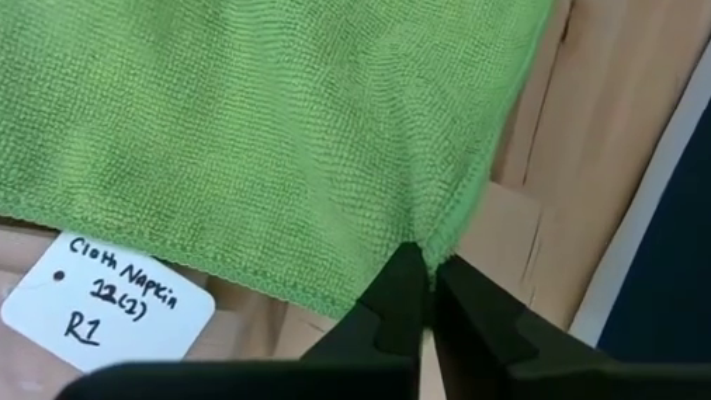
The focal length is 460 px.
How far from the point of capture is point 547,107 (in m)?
0.198

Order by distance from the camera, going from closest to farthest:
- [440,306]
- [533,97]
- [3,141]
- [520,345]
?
1. [520,345]
2. [440,306]
3. [3,141]
4. [533,97]

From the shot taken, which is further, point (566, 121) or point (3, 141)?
point (566, 121)

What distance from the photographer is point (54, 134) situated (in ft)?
0.427

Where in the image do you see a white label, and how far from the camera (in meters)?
[108,302], 0.138 meters

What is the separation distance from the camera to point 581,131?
0.662 feet

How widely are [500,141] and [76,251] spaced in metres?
0.160

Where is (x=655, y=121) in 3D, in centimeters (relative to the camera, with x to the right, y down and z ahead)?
(14.6, -3.8, 21.1)

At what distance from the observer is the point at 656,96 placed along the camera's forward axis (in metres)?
0.211

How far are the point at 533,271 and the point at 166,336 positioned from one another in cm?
14.7

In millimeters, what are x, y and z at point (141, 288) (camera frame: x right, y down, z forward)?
(-63, 26, 140)

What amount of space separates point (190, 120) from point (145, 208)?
2.9cm

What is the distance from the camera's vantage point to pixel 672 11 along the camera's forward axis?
0.211m

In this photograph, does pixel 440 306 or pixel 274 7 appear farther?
pixel 274 7

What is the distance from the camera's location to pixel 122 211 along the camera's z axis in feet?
0.434

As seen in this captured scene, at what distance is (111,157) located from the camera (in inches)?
5.20

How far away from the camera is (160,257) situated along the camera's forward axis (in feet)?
0.452

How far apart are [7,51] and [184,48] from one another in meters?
0.044
